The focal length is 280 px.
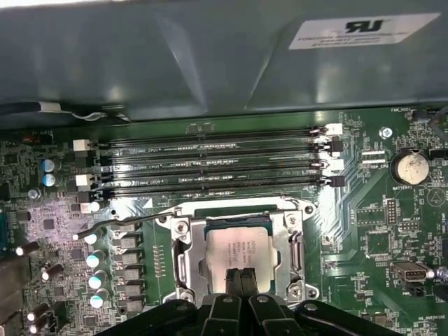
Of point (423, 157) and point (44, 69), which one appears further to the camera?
point (423, 157)

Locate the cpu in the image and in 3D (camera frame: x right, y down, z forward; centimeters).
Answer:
(235, 245), at (0.8, 4.6, 17.4)

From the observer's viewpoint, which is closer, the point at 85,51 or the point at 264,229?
the point at 85,51

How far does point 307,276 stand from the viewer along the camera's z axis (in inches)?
7.22

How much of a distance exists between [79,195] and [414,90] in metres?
0.191

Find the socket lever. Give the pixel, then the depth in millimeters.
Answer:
(118, 222), 179 millimeters

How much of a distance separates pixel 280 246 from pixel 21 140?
169 millimetres

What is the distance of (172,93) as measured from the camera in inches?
4.86

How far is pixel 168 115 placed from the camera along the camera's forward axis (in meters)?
0.172

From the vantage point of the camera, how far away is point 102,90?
115 mm

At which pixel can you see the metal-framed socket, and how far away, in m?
(184, 255), 0.171 m

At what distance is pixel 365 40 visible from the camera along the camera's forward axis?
0.238ft

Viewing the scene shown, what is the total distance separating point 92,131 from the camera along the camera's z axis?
17.8 cm

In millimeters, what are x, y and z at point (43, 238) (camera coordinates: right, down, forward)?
(-119, 44, 181)

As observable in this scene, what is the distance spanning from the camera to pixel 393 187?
7.13 inches

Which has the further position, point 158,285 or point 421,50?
point 158,285

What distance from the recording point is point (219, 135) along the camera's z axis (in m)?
0.177

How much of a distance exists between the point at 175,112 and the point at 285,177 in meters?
0.079

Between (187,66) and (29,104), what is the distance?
86 millimetres

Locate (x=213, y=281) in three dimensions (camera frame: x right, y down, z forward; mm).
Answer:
(-6, 69, 174)
